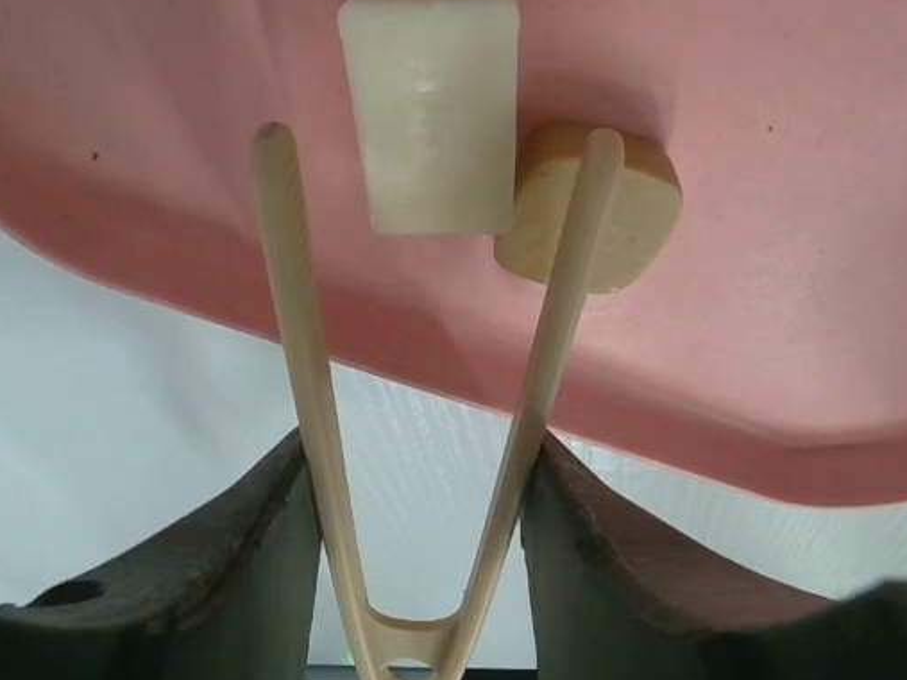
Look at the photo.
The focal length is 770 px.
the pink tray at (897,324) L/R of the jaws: Right.
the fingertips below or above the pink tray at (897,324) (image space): Below.
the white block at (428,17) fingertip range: 8cm.
